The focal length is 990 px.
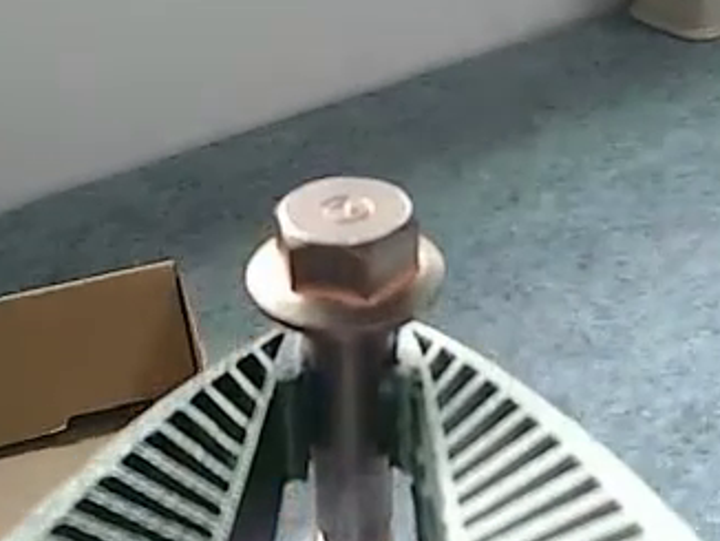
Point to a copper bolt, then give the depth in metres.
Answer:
(345, 244), 0.108 metres

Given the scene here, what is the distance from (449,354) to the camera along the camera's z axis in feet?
0.40

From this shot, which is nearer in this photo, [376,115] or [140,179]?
[140,179]

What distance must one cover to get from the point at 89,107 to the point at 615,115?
11.53 inches

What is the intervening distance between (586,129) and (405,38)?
0.13 meters

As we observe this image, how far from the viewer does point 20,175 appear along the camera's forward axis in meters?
0.51

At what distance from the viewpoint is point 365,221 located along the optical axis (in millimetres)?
111

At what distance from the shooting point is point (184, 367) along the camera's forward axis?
0.39m

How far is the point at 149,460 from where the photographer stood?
10.4 centimetres

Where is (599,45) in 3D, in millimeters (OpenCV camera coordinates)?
(158, -148, 644)

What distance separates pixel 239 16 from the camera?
1.751 feet

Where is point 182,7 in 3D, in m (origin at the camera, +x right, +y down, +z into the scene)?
(-0.093, -0.137, 0.514)

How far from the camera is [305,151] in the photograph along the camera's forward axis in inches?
21.61

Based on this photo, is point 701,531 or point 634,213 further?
point 634,213

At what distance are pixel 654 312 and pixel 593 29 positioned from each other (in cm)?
29.7

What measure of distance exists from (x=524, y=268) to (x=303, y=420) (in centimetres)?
34.4

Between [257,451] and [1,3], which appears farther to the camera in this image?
[1,3]

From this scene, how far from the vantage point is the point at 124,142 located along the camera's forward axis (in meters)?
0.53
